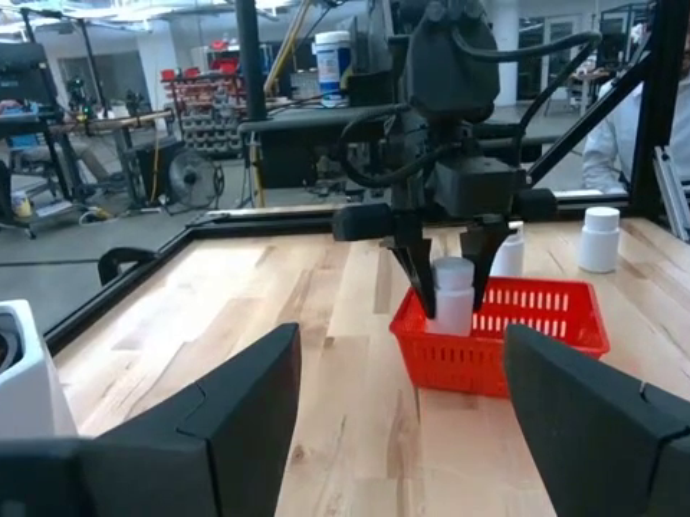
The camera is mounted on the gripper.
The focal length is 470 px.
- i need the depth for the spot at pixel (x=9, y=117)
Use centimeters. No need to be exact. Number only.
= 338
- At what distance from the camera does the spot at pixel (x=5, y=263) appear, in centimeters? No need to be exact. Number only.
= 298
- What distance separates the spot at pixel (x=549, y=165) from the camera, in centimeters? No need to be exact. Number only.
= 85
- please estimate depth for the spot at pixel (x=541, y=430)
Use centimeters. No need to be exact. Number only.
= 9
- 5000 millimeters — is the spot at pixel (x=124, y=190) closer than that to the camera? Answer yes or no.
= yes
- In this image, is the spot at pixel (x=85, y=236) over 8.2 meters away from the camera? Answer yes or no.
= no
